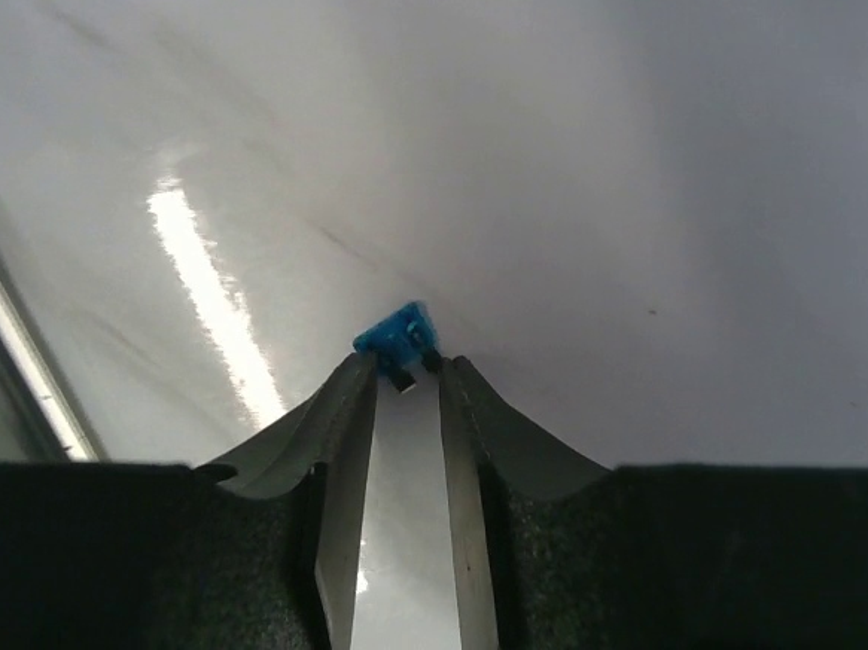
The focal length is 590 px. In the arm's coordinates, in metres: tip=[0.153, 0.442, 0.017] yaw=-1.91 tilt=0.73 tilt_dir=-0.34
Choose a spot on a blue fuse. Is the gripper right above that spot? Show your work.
Blue fuse: pixel (402, 341)
Going straight down, the gripper lands at: (395, 367)
Offset right in the image ≈ 0.002 m
Offset up in the image ≈ 0.007 m
Image right, in the arm's axes = (cos(yaw), sin(yaw)) = (cos(-1.91), sin(-1.91)) = (-0.333, -0.943)
Image up, in the arm's axes = (-sin(yaw), cos(yaw)) = (0.943, -0.333)
Move = offset right × image right + offset up × image up = 0.002 × (-0.333, -0.943) + 0.007 × (0.943, -0.333) = (0.006, -0.004) m
Goal = tip + move = (0.153, 0.442) + (0.006, -0.004) = (0.159, 0.438) m
Length of the move = √(0.006² + (-0.004)²) = 0.007 m
Lined up (within 0.02 m)? 0.007 < 0.02, so yes
